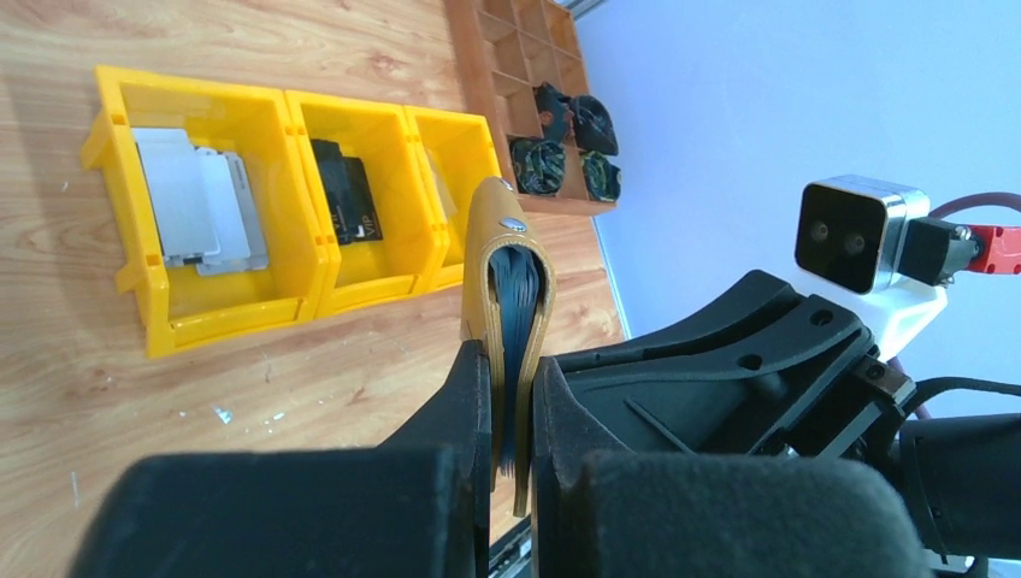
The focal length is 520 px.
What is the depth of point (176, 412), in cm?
37.0
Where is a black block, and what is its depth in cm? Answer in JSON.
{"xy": [343, 205], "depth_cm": 49.2}
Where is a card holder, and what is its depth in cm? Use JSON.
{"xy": [512, 271], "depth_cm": 11.8}
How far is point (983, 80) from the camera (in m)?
0.63
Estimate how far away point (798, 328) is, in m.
0.19
